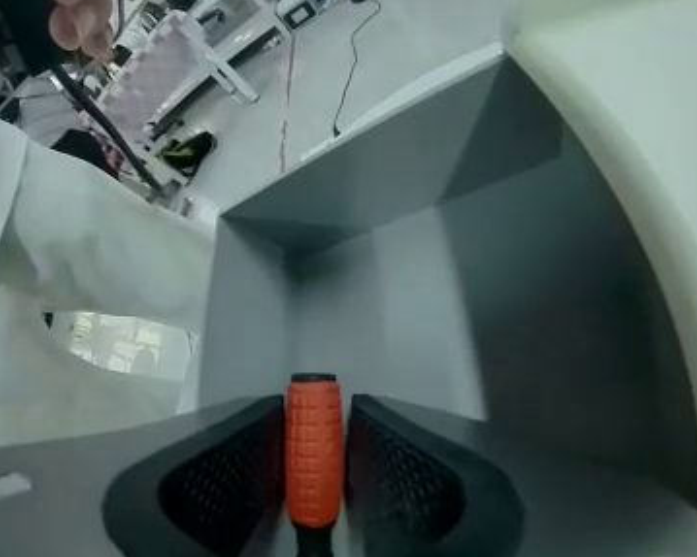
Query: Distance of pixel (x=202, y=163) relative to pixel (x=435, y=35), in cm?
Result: 147
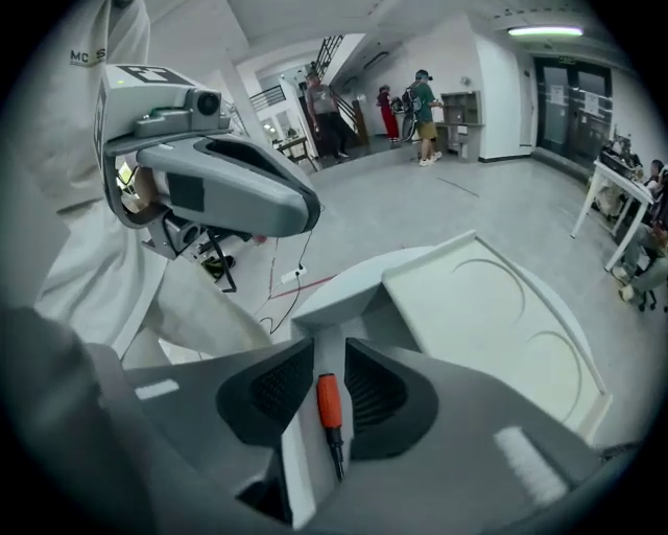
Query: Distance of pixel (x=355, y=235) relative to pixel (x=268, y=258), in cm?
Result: 89
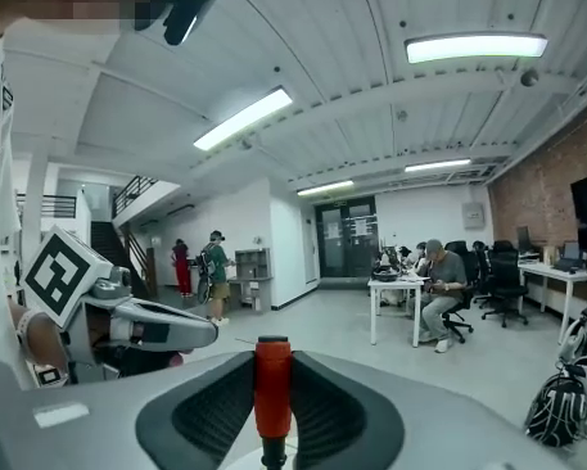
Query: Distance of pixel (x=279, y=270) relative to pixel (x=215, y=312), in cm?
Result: 146
